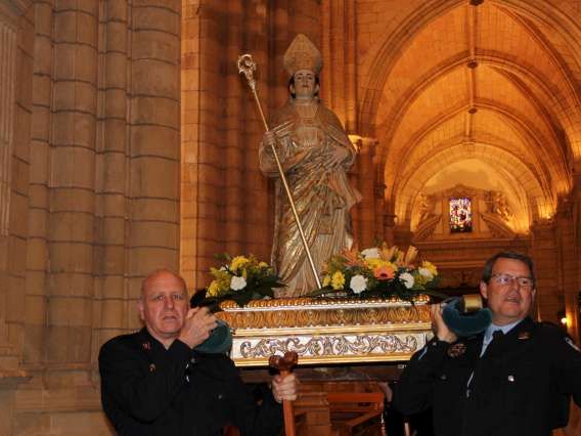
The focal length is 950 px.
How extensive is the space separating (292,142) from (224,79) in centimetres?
740

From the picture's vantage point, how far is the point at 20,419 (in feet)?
24.6

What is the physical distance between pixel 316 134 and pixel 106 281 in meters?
2.78

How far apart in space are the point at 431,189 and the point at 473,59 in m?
11.1

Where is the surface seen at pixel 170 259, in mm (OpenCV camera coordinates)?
(-1158, 399, 9159)

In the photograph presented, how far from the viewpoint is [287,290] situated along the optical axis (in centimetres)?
688

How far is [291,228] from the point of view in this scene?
23.2 ft

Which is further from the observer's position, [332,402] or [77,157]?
[332,402]

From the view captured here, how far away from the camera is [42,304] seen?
26.7ft

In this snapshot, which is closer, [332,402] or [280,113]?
[280,113]

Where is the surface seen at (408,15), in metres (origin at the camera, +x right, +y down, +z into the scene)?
(2.85, -4.88, 23.00)

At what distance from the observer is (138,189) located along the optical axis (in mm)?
9054

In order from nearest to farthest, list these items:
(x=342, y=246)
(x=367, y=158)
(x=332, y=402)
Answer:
(x=342, y=246)
(x=332, y=402)
(x=367, y=158)

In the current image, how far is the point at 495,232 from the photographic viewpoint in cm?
3879

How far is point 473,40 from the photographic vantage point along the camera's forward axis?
27956 millimetres

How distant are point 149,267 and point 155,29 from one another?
7.72 ft

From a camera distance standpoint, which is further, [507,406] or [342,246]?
[342,246]

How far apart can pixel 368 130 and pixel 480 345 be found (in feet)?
63.1

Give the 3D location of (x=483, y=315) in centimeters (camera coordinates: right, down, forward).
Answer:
(72, 37, 358)

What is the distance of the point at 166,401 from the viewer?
3421 millimetres

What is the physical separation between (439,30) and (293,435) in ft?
82.5

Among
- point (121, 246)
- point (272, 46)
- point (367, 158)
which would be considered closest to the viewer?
point (121, 246)

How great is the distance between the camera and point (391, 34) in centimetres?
2297
